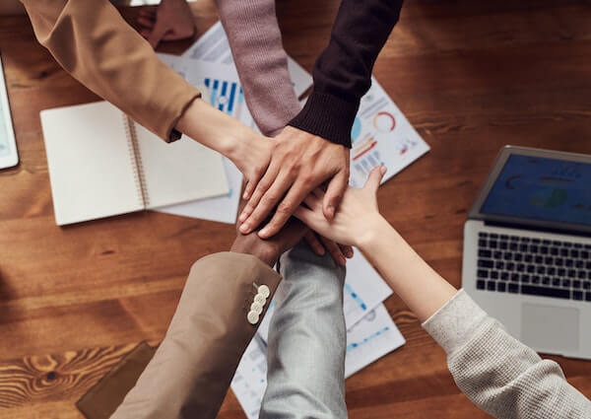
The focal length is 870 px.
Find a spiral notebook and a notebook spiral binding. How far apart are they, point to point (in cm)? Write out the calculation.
Spiral notebook: at (121, 165), depth ≈ 147.9 cm
Notebook spiral binding: at (136, 161), depth ≈ 148.4 cm
Offset in the image plane ≈ 2.5 cm
Depth offset = 148.4 - 147.9 = 0.5 cm
Total distance = √(offset in the image plane² + depth offset²) = √(2.5² + 0.5²) = 2.5 cm
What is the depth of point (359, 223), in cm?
136.5
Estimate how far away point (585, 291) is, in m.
1.450
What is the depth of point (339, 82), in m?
1.341
